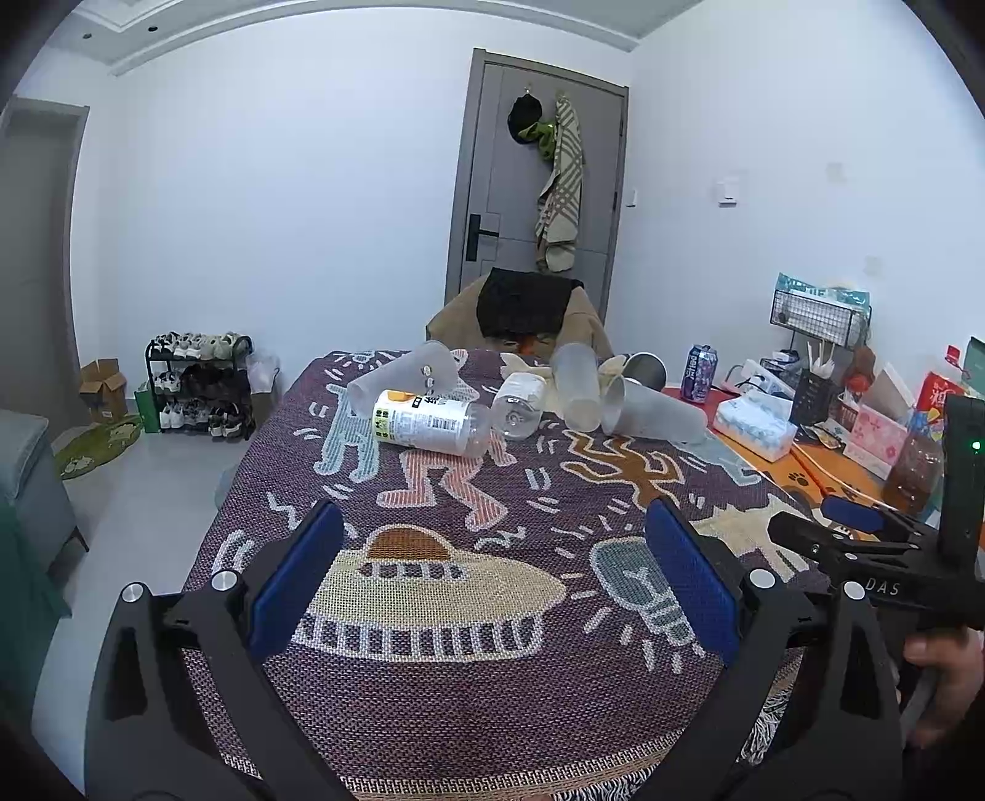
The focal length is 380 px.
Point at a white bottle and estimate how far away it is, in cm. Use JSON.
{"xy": [518, 404], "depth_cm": 46.9}
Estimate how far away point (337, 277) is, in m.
1.70
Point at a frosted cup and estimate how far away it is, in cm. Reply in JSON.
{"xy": [425, 371], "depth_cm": 53.3}
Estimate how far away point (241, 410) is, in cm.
163.3
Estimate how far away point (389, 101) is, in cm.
139.9
